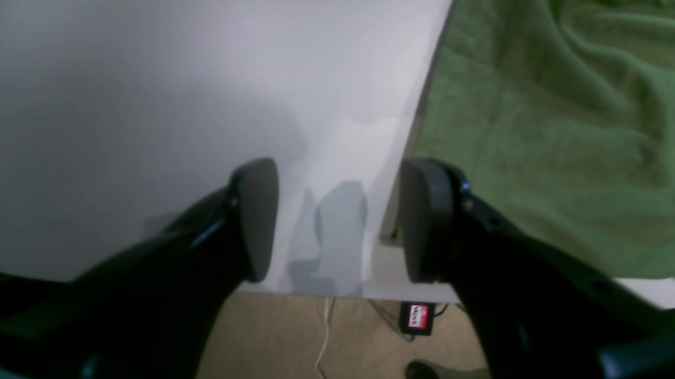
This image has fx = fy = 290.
If I'm looking through this camera, how far away is the t-shirt seen at x=560, y=129? Give it in cm. -> Maybe 15.5 centimeters.
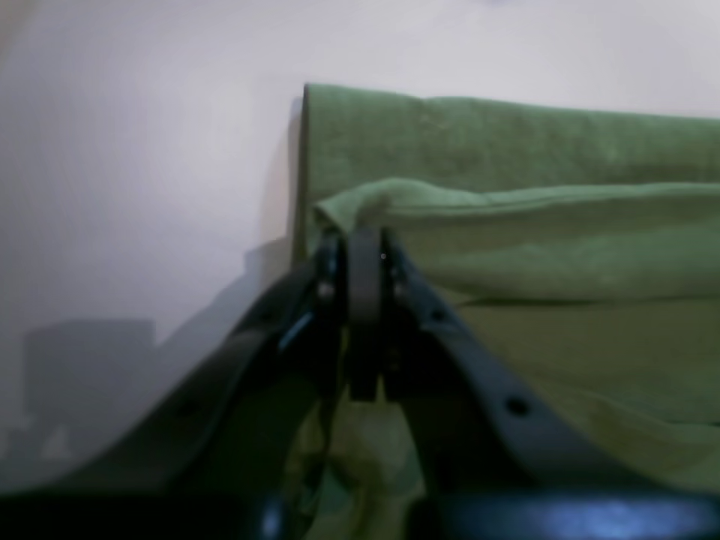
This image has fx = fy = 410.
If I'm looking through this camera, how far away is the olive-green t-shirt seen at x=580, y=247? Give it in cm. -> Maybe 16.5 centimeters.
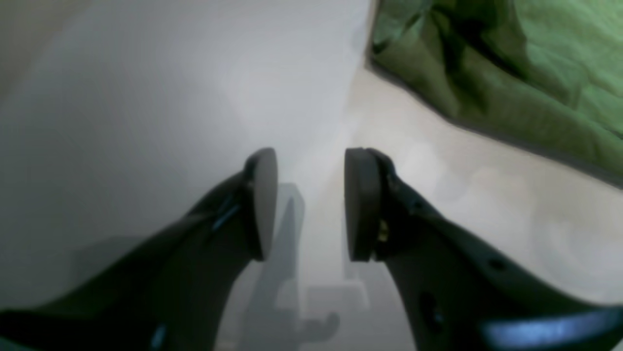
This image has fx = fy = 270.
If I'm looking through this camera, how far away is the surface at x=331, y=233? Give it in cm. -> Maybe 16.1 centimeters.
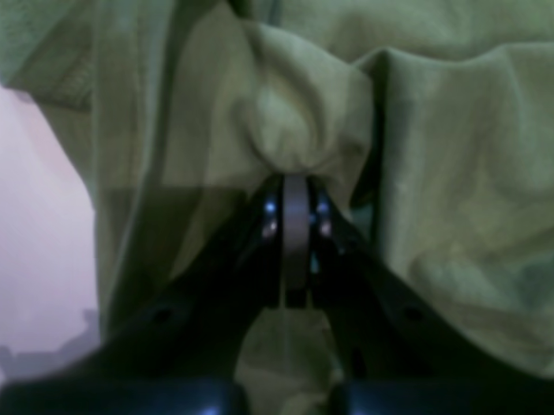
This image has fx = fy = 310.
If I'm looking through this camera, how far away is the surface at x=19, y=148? Give it in cm. -> Maybe 10.1 centimeters.
